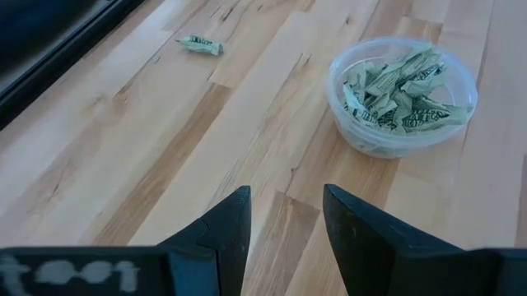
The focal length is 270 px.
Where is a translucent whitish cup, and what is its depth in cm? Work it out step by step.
Position in the image: (346, 123)
Endpoints: (334, 117), (465, 66)
Size in pixels = sqrt((465 - 334)**2 + (117 - 66)**2) = 141 px
Actual size ~ 10.8 cm
Depth = focal length * actual size / size in pixels = 270 * 10.8 / 141 = 20.7 cm
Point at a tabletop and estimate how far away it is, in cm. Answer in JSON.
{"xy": [165, 164], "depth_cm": 25.3}
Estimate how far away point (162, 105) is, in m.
0.29
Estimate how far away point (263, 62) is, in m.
0.31
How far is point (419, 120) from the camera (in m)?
0.20
